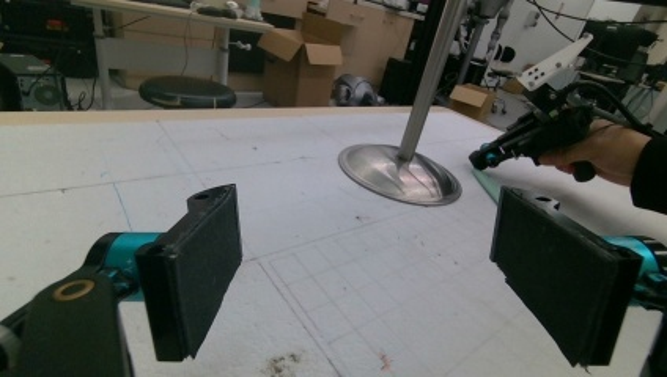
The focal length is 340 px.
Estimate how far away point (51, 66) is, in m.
1.333
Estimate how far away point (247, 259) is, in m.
0.233
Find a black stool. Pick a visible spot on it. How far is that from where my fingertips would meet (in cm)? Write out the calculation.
Where the fingertips would meet: at (362, 210), depth: about 11.4 cm
Black stool: at (175, 91), depth: about 109.3 cm
Ahead = object depth - fingertip depth = 109.3 - 11.4 = 97.9 cm
Right of the fingertips: about -51.9 cm
Down from the fingertips: about -31.7 cm
Total distance = sqrt(ahead^2 + right^2 + down^2) = sqrt(97.9^2 + (-51.9)^2 + (-31.7)^2) = 115.3 cm
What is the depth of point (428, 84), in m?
0.357
